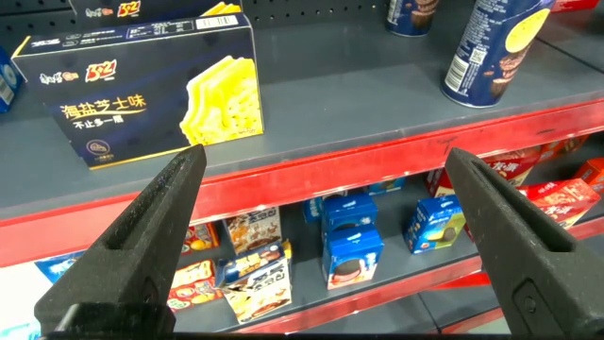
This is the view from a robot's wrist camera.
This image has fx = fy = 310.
The camera is separated from point 326,220 by 58.8 cm.
From the lens, point 177,306 is about 55.9 cm away.
The estimated depth of point 309,251 from the camera is 64.9 cm.
Relative to the camera, point 218,295 sits at a depth of 57.1 cm.
Point 210,39 appears at a camera distance of 22.6 cm.
The camera's distance to point 584,219 comes out to 74.1 cm.
Point 435,92 sits 35.9 cm from the camera.
